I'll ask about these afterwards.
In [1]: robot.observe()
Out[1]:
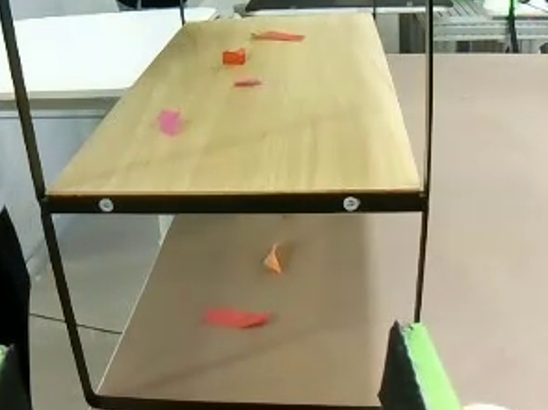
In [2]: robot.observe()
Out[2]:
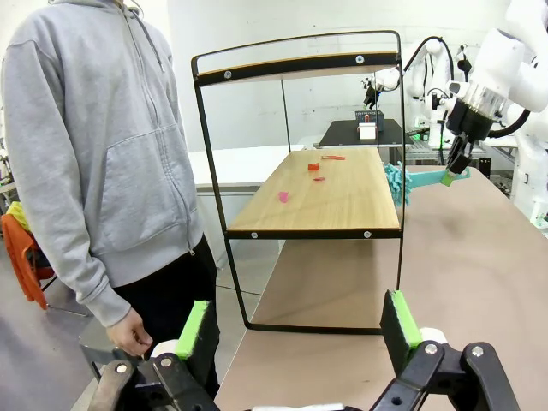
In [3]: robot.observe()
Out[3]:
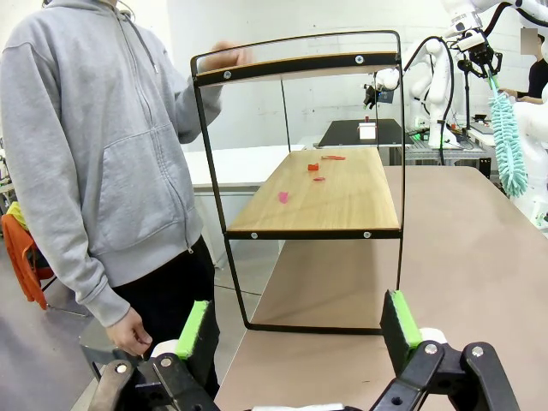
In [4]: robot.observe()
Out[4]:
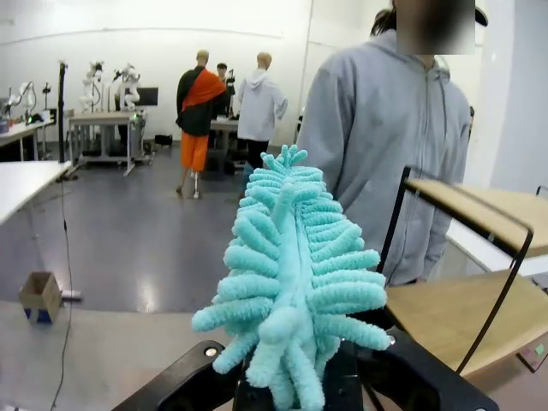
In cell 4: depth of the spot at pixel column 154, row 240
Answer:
2.537 m, roughly.
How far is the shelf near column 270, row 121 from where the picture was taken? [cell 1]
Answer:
It's about 0.415 m away.
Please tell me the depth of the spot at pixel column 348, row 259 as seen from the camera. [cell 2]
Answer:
The camera is 0.560 m from the spot at pixel column 348, row 259.
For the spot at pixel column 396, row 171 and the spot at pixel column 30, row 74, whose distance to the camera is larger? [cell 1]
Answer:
The spot at pixel column 30, row 74 is further.
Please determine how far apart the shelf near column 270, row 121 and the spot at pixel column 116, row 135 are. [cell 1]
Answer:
Approximately 0.096 m.
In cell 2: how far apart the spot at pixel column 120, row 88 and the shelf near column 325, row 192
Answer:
About 0.396 m.
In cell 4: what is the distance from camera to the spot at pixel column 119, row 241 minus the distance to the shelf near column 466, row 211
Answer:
2.137 m behind.
